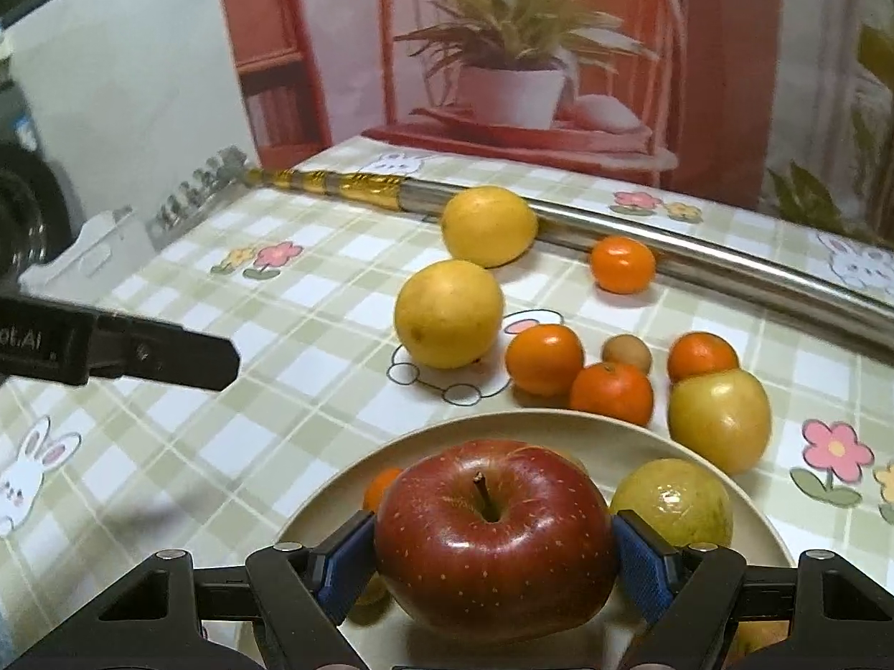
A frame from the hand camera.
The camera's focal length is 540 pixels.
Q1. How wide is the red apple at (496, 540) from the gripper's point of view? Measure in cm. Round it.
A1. Roughly 6 centimeters.

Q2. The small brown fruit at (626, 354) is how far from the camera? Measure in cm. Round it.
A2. 26 centimeters from the camera.

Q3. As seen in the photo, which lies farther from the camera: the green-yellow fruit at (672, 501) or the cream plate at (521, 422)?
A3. Farther: the cream plate

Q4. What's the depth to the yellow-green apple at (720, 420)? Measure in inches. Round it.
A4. Somewhere near 8 inches.

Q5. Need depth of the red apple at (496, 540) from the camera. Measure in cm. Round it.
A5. Roughly 11 centimeters from the viewpoint.

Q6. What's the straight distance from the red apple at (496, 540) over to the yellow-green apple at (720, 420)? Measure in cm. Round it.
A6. Best guess: 13 centimeters.

